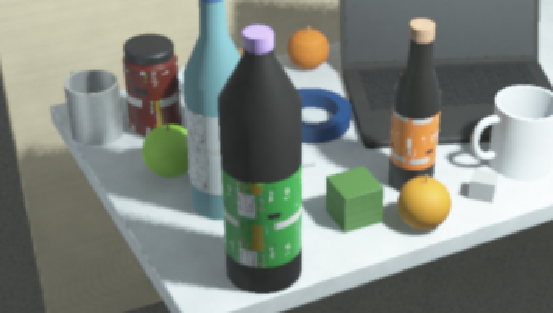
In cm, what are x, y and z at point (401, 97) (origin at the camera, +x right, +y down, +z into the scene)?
(15.3, -7.3, 134.5)

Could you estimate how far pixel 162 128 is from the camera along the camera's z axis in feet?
4.694

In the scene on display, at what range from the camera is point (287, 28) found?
6.618 ft

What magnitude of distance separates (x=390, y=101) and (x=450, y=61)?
0.508ft

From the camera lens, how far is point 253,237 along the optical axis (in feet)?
3.974

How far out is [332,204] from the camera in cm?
136.0

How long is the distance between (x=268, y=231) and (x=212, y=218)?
0.182 metres

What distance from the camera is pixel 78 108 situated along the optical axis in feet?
4.871

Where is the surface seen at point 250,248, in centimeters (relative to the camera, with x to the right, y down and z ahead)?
(-2.9, 10.2, 122.1)

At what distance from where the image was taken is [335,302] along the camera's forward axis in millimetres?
2204

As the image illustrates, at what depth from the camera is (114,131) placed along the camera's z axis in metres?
1.515

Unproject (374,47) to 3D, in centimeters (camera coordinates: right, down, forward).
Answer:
(14.8, -16.5, 166.1)

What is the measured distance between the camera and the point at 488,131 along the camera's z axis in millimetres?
1517

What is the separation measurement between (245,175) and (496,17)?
0.664m

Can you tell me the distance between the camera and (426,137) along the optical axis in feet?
4.482
